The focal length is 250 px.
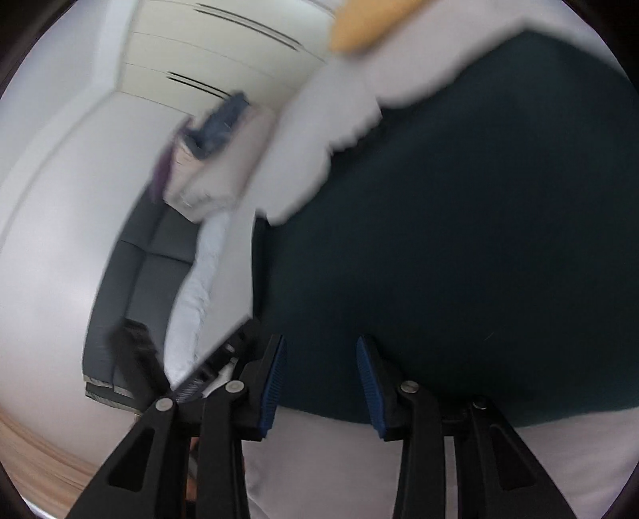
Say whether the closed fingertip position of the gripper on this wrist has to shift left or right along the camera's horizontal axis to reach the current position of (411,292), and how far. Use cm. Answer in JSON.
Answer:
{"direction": "right", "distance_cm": 4.6}

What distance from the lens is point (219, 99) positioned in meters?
1.74

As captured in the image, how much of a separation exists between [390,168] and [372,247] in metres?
0.07

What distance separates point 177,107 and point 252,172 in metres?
1.82

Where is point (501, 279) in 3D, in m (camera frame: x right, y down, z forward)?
(0.076, 0.002, 0.081)

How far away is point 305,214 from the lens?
0.27 meters

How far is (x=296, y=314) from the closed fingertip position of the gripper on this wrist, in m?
0.07

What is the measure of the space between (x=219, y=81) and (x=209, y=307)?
206.2cm

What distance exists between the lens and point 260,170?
0.94 metres

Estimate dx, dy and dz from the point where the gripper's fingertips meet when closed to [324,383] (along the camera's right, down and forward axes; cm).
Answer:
(0.2, 3.3, 1.6)

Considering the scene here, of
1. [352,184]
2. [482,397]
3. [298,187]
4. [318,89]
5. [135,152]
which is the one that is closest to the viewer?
[482,397]

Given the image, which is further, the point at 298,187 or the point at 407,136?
the point at 298,187

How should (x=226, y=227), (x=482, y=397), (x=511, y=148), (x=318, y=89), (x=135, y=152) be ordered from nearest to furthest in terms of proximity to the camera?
(x=482, y=397) → (x=511, y=148) → (x=318, y=89) → (x=226, y=227) → (x=135, y=152)

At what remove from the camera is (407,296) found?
0.393ft

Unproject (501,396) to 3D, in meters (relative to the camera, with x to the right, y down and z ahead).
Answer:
(0.068, 0.046, 0.064)

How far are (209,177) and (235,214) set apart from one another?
24.6 centimetres

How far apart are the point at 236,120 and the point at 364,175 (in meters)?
1.16

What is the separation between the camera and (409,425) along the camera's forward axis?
60 millimetres

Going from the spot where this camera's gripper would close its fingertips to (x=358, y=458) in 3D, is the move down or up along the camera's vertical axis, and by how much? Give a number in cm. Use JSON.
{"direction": "down", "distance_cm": 6.3}

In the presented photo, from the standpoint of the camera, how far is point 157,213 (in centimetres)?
135.1

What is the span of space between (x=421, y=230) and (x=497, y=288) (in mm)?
56

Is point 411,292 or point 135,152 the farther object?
point 135,152

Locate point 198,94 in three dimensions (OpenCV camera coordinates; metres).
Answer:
(-1.170, -1.728, 1.665)

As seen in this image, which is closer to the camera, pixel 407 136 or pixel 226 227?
pixel 407 136

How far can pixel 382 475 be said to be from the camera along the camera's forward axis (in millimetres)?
87

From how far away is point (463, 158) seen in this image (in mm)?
114

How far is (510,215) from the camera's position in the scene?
0.277 ft
